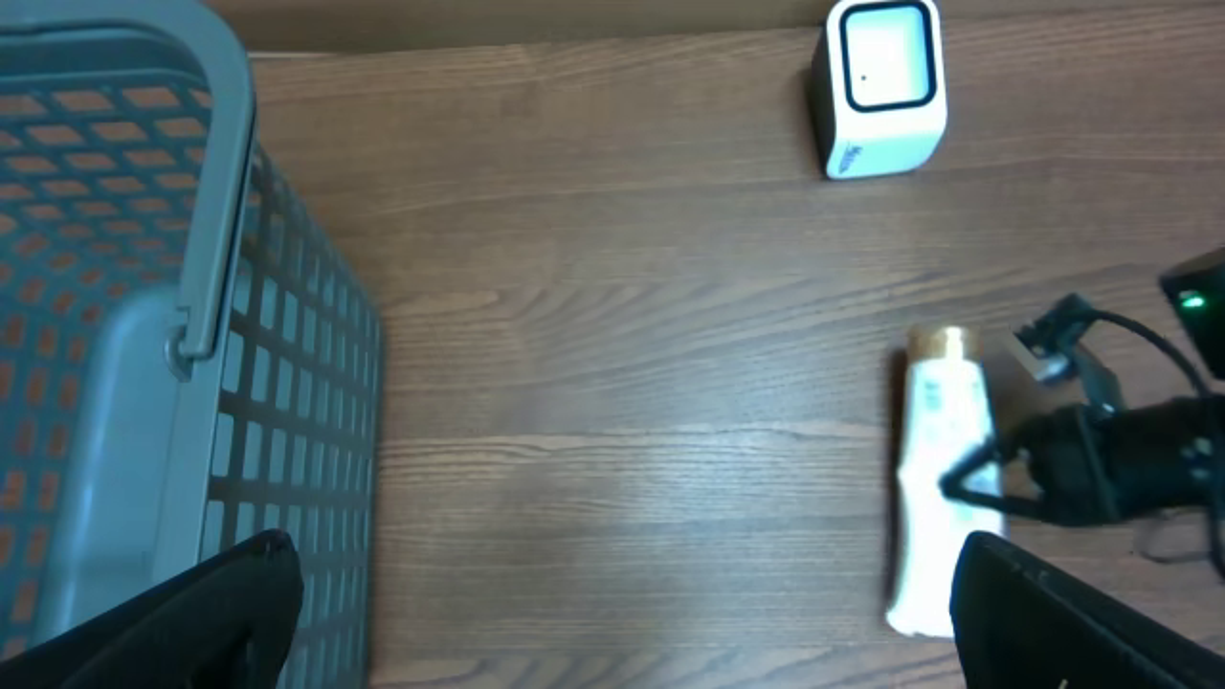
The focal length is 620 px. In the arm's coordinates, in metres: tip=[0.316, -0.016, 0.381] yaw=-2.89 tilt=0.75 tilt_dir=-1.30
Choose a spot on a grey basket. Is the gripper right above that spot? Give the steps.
Grey basket: at (194, 341)
Going straight down, the gripper lands at: (621, 541)
Offset right in the picture ≈ -0.156 m
Offset up in the picture ≈ 0.071 m
Picture right, in the arm's axes = (cos(yaw), sin(yaw)) = (cos(-2.89), sin(-2.89)) = (-0.969, -0.249)
Picture up, in the arm's axes = (-sin(yaw), cos(yaw)) = (0.249, -0.969)
Move = offset right × picture right + offset up × picture up = -0.156 × (-0.969, -0.249) + 0.071 × (0.249, -0.969) = (0.169, -0.030) m
Target = tip + move = (0.316, -0.016) + (0.169, -0.030) = (0.485, -0.046) m
Distance to move = √(0.169² + (-0.030)²) = 0.172 m
Lined up (within 0.02 m)? 0.172 ≥ 0.02, so no
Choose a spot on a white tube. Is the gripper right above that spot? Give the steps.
White tube: at (946, 431)
Going straight down, the gripper lands at: (621, 541)
Offset right in the picture ≈ 0.227 m
Offset up in the picture ≈ 0.075 m
Picture right, in the arm's axes = (cos(yaw), sin(yaw)) = (cos(-2.89), sin(-2.89)) = (-0.969, -0.249)
Picture up, in the arm's axes = (-sin(yaw), cos(yaw)) = (0.249, -0.969)
Move = offset right × picture right + offset up × picture up = 0.227 × (-0.969, -0.249) + 0.075 × (0.249, -0.969) = (-0.201, -0.129) m
Target = tip + move = (0.316, -0.016) + (-0.201, -0.129) = (0.115, -0.145) m
Distance to move = √((-0.201)² + (-0.129)²) = 0.239 m
Lined up (within 0.02 m)? 0.239 ≥ 0.02, so no
